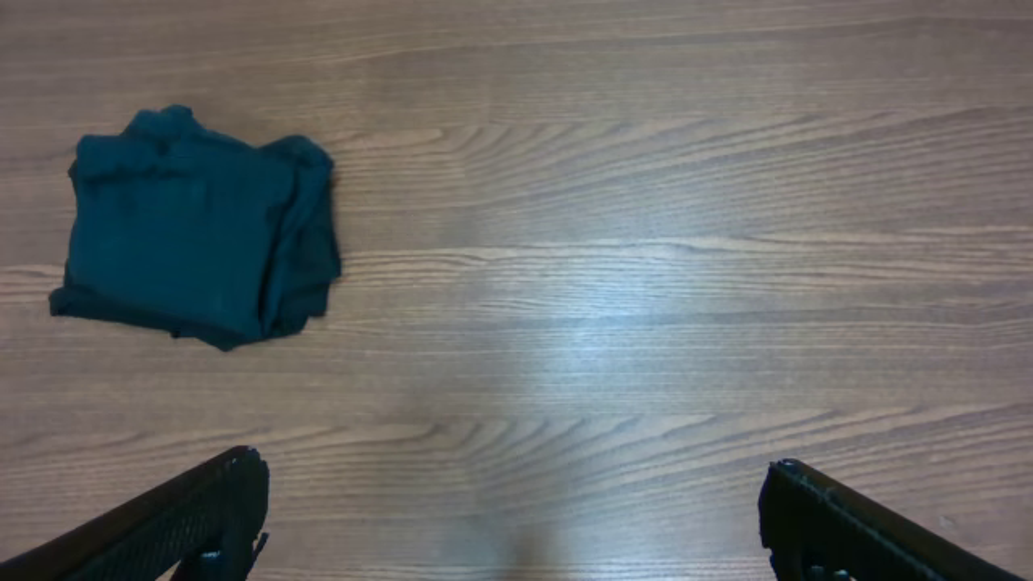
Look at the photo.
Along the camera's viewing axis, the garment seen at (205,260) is 42.3 cm out.
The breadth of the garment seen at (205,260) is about 21.6 cm.
